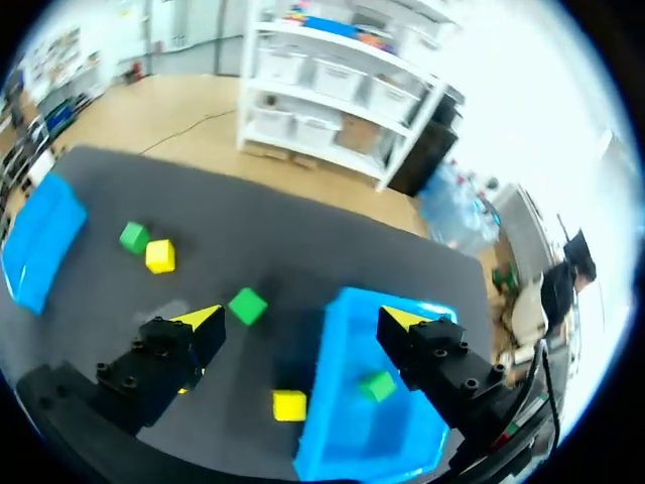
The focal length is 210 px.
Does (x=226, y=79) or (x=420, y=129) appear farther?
(x=226, y=79)

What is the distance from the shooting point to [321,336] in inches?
9.39

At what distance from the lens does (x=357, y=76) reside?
0.92m

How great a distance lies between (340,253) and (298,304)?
0.326ft

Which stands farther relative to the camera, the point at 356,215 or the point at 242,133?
the point at 242,133

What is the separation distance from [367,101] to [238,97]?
5.171 feet

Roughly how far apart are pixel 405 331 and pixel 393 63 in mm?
1292

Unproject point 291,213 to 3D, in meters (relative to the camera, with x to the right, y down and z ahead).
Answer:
(-0.028, -0.034, 0.330)

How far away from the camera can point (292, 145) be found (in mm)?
1376

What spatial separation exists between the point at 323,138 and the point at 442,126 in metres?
0.84

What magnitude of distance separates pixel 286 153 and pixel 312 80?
0.58 meters

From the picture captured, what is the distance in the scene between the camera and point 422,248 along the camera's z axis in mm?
360

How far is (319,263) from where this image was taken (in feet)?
0.97

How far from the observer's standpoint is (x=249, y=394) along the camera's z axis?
0.18 metres

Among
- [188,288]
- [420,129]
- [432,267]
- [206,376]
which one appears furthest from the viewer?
[420,129]

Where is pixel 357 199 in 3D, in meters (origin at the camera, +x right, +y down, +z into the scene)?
(0.334, -0.252, 1.459)

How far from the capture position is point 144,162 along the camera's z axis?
1.024 ft

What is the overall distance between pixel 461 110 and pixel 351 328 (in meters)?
1.89

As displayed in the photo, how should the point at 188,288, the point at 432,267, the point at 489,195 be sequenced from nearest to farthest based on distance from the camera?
the point at 188,288, the point at 432,267, the point at 489,195

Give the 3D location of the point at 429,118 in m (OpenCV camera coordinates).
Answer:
(0.787, -0.764, 1.080)

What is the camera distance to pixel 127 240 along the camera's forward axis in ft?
0.68

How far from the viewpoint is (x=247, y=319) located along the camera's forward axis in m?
0.20

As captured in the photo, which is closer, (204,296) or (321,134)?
(204,296)
